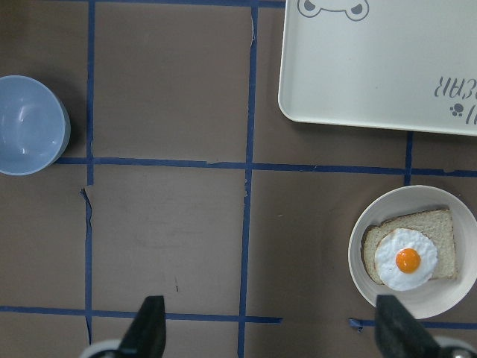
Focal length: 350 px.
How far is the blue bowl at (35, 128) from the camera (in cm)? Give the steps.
Actual span ≈ 12.6 cm
Opposite edges: (35, 80), (35, 171)
Apparent span = 171 - 80 = 91 px
Distance from the camera = focal length × actual span / apparent span = 350 × 12.6 / 91 = 48.5 cm
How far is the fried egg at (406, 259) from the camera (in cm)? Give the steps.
Actual span ≈ 8.9 cm
Opposite edges: (375, 259), (437, 259)
Apparent span = 437 - 375 = 62 px
Distance from the camera = focal length × actual span / apparent span = 350 × 8.9 / 62 = 50.2 cm
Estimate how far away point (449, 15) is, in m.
0.505
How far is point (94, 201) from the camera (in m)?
0.526
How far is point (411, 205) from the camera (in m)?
0.515
